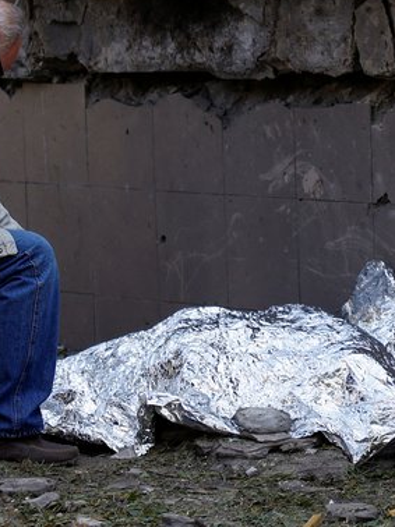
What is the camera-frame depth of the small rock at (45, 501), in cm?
785.9
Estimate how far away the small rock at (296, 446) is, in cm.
866.6
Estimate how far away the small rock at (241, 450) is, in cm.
867.3
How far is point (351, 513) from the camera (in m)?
7.567
